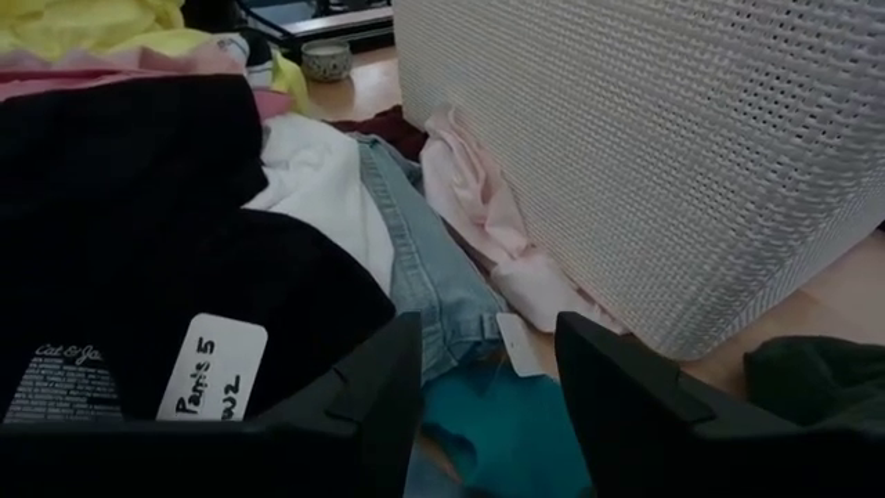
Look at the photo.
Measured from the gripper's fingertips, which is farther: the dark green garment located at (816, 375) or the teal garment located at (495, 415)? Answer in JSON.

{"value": "dark green garment"}

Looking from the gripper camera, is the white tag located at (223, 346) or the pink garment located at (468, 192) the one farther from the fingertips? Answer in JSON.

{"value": "pink garment"}

